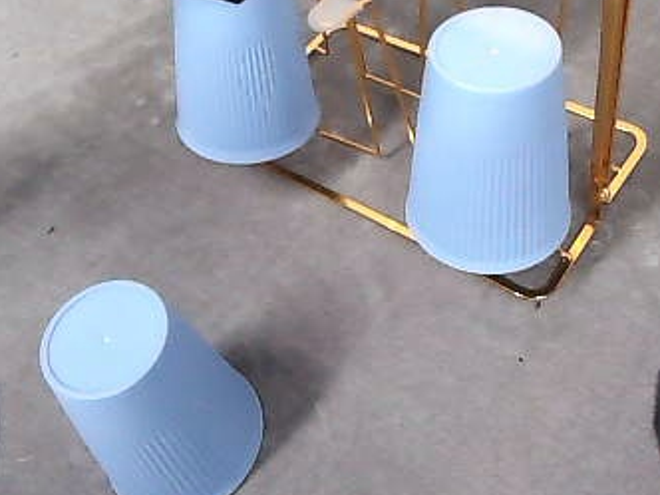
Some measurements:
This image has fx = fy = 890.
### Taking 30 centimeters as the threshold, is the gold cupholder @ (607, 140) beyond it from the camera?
Yes

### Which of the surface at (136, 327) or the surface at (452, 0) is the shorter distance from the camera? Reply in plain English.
The surface at (136, 327) sits closer.

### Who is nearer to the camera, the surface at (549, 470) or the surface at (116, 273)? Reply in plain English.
The surface at (549, 470), it seems.

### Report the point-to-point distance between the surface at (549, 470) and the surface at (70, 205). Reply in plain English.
It's about 33.1 centimeters.

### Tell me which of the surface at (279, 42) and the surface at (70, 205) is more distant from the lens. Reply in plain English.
That's the surface at (70, 205).

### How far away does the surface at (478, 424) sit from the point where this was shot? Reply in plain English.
It's about 44.0 centimeters away.

